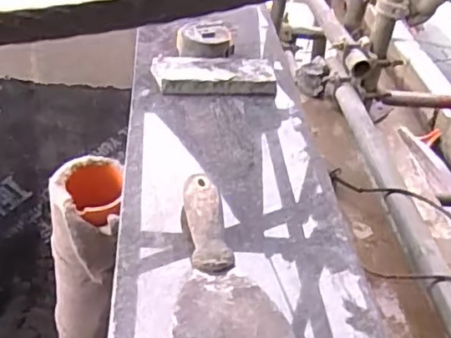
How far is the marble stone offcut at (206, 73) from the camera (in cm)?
71.1
